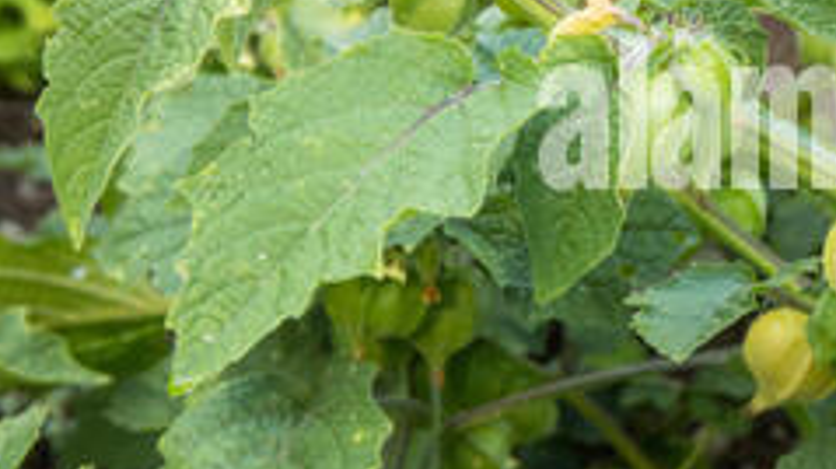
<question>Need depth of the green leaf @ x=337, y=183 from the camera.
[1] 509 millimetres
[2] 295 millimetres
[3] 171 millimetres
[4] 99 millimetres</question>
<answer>1</answer>
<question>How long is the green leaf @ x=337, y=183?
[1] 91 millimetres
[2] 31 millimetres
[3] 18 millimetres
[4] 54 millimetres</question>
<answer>1</answer>
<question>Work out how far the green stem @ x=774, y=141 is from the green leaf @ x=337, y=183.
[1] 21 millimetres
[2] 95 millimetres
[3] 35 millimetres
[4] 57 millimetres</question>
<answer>2</answer>
